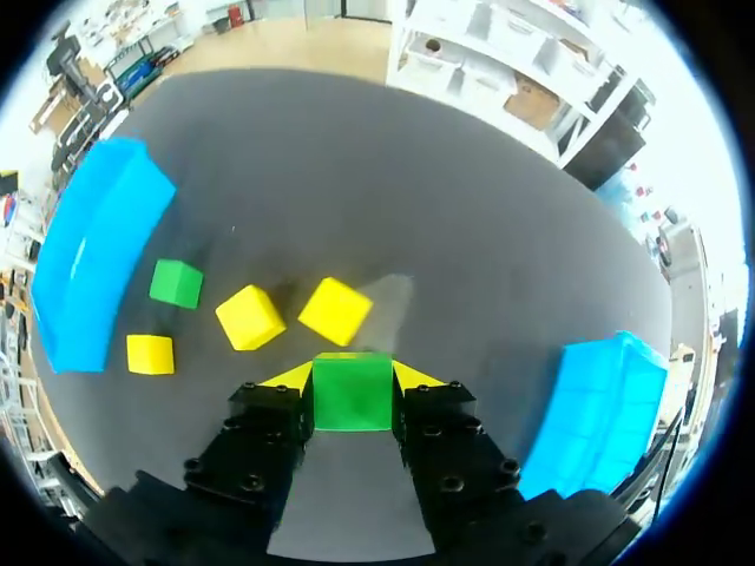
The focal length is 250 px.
**What would you say the width of the yellow cube seen at (336, 309) is? Reply in plain English.**
Something like 1.3 inches.

**What is the depth value of the yellow cube seen at (336, 309)? Reply in plain English.**
Roughly 5.4 inches from the viewpoint.

